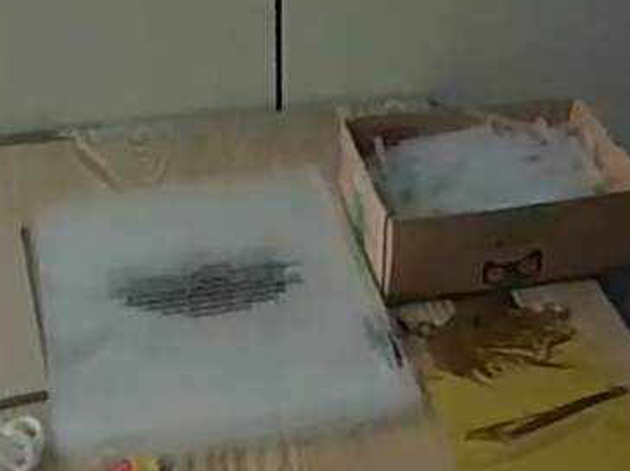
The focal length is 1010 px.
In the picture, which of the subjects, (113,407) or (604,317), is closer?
(113,407)

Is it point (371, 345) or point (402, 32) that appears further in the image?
point (402, 32)

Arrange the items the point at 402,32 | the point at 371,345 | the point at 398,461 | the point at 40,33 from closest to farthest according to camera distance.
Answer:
the point at 398,461 → the point at 371,345 → the point at 40,33 → the point at 402,32

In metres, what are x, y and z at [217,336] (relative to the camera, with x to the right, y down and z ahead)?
(-0.062, 0.065, 0.645)

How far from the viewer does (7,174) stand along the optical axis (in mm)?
793

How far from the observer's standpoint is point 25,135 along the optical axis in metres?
0.821

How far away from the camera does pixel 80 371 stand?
61.0 cm

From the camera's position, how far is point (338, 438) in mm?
586

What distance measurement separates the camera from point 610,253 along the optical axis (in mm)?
688

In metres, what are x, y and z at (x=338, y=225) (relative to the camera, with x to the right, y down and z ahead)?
(0.017, -0.007, 0.721)

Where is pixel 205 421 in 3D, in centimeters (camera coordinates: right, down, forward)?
(-6.5, 11.0, 59.5)

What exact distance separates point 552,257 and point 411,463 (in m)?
0.190

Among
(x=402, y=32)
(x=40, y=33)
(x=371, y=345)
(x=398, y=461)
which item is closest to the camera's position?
(x=398, y=461)

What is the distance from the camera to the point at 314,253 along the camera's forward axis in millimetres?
706

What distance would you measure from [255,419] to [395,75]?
39.7cm

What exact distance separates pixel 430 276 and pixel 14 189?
0.331 metres

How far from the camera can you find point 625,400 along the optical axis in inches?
24.21

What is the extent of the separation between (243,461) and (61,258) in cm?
19.9

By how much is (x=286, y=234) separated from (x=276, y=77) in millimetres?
193

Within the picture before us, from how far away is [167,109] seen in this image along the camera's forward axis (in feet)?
2.771

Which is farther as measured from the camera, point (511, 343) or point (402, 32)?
point (402, 32)

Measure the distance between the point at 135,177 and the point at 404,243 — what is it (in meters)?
0.234

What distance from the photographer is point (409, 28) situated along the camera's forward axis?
86.7cm
